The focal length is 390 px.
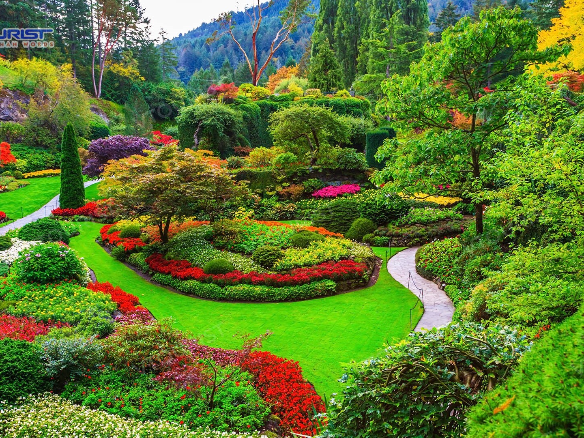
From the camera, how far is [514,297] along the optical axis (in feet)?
18.0

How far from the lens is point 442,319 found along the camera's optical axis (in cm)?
874

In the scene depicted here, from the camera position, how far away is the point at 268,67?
223ft

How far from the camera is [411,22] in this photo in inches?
1537

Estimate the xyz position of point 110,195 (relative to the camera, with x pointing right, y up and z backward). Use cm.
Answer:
(-652, 84, -1392)

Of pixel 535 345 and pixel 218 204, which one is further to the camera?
pixel 218 204

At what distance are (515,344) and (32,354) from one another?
6771 mm

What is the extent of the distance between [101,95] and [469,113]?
46.5m

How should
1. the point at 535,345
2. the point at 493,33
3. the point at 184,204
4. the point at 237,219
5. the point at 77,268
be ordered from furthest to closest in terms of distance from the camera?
the point at 237,219, the point at 184,204, the point at 77,268, the point at 493,33, the point at 535,345

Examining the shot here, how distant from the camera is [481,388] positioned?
3.18 meters

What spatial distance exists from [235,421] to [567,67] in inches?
786

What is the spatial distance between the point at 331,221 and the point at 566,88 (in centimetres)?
1018

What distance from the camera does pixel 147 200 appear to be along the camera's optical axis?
1314 cm

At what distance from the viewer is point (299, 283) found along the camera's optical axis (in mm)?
10947

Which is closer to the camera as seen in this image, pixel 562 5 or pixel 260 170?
pixel 260 170

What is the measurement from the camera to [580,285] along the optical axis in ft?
15.5

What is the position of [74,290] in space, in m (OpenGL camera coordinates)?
(-5.47, -1.80, -9.73)

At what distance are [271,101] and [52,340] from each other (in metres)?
28.2

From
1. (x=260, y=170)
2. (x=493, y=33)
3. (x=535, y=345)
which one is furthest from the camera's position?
(x=260, y=170)

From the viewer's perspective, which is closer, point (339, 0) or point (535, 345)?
point (535, 345)

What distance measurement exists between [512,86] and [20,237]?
15844 mm

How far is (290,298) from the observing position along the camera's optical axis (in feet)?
34.6

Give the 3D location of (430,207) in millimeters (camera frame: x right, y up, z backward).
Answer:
(6344, 514, -17881)
